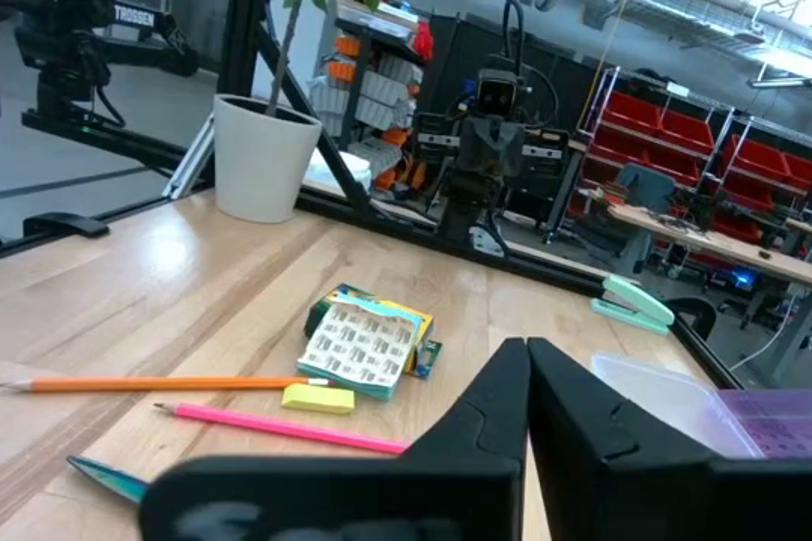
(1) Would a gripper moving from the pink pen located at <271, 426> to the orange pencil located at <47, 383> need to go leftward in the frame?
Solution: yes
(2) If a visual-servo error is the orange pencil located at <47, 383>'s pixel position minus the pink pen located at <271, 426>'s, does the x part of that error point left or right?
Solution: left
